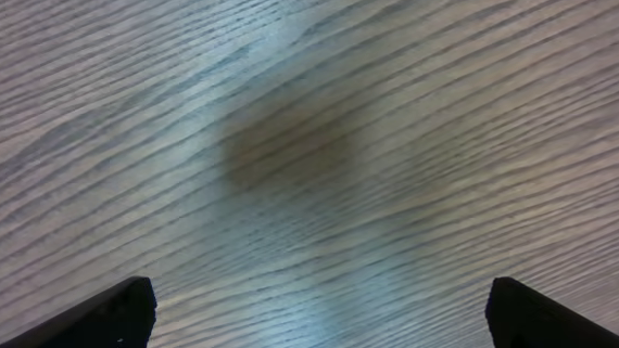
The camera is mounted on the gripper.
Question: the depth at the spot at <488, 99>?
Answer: Roughly 20.5 cm.

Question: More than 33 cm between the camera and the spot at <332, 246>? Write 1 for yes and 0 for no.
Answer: 0

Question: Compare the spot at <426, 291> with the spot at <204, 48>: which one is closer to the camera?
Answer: The spot at <204, 48> is closest.

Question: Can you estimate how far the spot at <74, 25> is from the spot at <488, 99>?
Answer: Best guess: 23.0 cm.

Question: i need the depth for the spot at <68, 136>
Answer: About 19.4 cm.

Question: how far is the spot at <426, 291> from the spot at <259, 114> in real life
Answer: Straight line: 15.9 cm.

